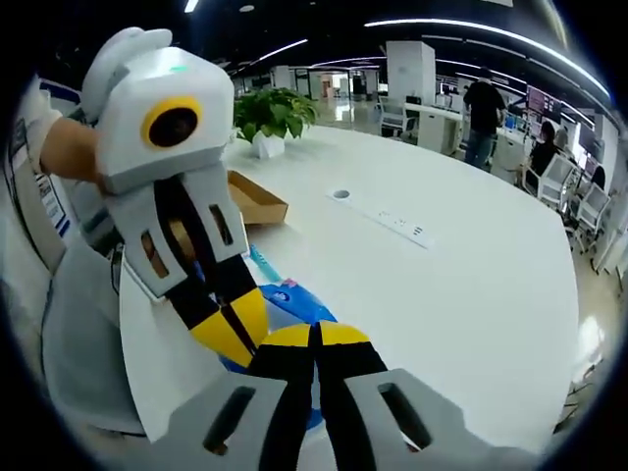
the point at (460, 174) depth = 57.7 centimeters
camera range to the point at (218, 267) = 10.1 centimeters
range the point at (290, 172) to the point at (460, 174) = 59.8 centimeters
